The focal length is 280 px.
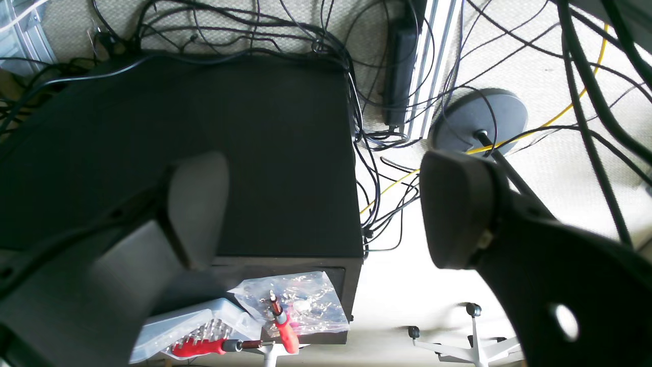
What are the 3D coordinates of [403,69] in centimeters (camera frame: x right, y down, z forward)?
(10.6, -17.2, 40.5)

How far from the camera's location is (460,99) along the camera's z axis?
46.0 centimetres

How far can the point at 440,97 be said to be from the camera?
0.45 meters

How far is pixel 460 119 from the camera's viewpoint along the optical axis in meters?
0.47

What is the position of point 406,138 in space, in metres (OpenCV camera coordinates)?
(0.134, -0.086, 0.499)

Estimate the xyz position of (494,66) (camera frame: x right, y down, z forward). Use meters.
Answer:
(0.253, -0.187, 0.427)

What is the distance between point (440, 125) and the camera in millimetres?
484

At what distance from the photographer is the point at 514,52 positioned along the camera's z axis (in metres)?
0.41

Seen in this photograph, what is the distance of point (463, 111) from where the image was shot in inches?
18.30

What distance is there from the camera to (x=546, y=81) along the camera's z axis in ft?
1.45

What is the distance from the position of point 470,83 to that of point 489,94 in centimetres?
3.6

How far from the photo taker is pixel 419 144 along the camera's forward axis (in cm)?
51.2

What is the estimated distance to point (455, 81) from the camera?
0.44 meters

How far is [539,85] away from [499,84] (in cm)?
6.6
